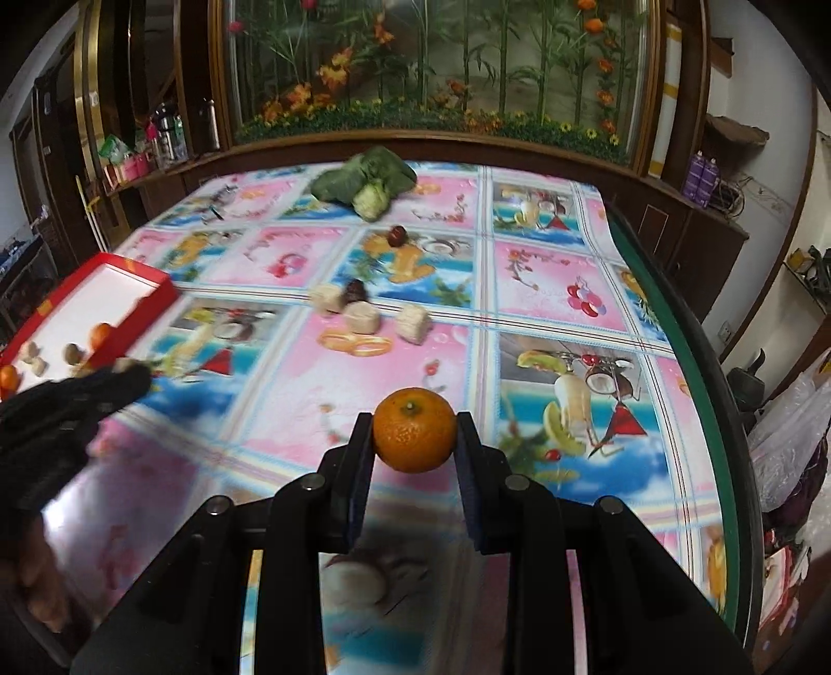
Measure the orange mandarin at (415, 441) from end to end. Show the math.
True span ≈ 2.9 cm
Edge pixels: (415, 387), (415, 473)
Span in pixels = 473 - 387 = 86 px
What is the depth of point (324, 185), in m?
0.372
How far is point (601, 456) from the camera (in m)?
0.154
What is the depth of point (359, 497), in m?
0.075
